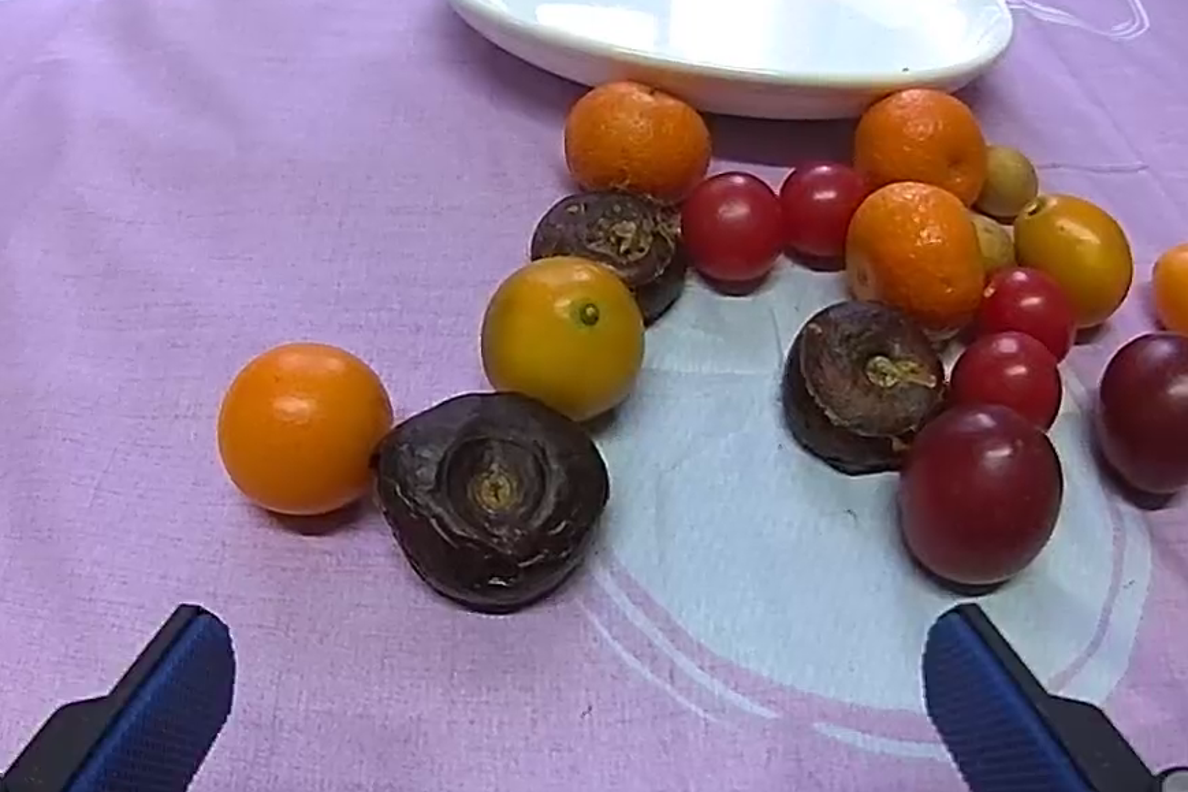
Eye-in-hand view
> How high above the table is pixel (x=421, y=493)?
0.022 meters
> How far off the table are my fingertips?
0.038 meters
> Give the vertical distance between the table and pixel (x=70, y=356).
0.000 meters
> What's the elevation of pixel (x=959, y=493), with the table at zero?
0.025 meters
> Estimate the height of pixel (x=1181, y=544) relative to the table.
0.000 meters
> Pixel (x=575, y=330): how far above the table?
0.032 meters
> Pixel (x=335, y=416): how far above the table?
0.026 meters
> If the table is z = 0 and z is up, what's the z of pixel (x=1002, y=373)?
0.023 meters
